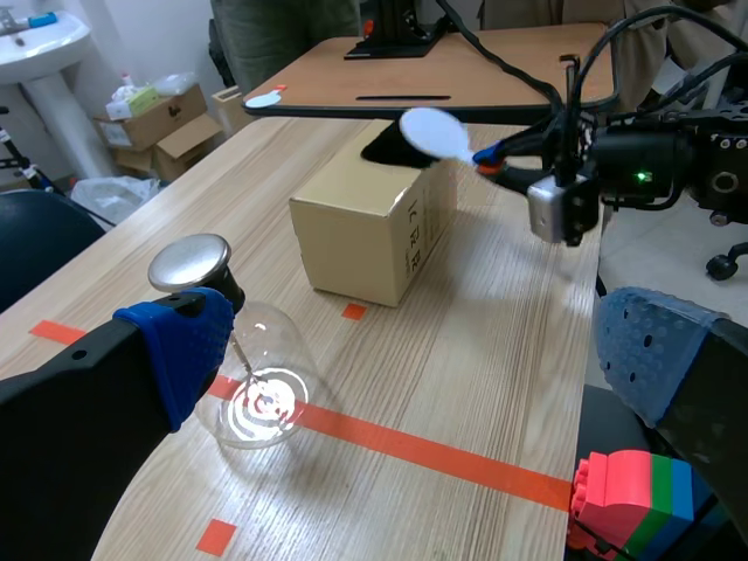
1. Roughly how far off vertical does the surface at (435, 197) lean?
Around 2°.
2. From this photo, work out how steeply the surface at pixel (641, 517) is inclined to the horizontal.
Around 87°.
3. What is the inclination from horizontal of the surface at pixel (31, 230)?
Around 52°.
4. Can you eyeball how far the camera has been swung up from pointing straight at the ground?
Around 48°.
